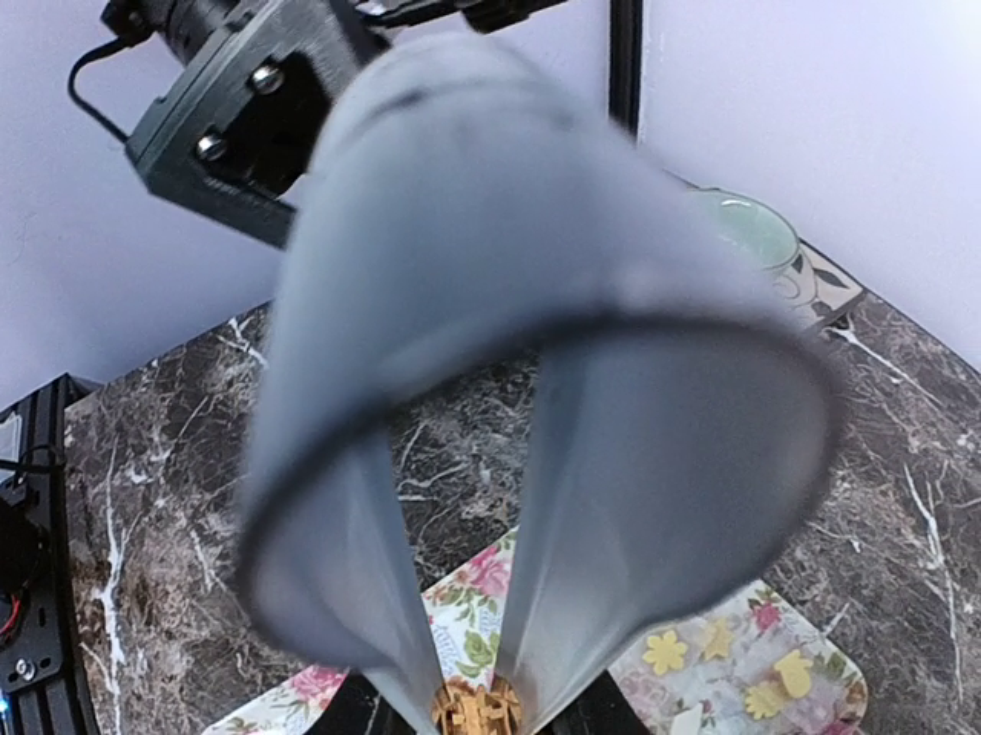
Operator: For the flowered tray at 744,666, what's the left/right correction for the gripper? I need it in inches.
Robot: 5.4 in right
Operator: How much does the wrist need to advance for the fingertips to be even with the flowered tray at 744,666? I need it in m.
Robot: about 0.067 m
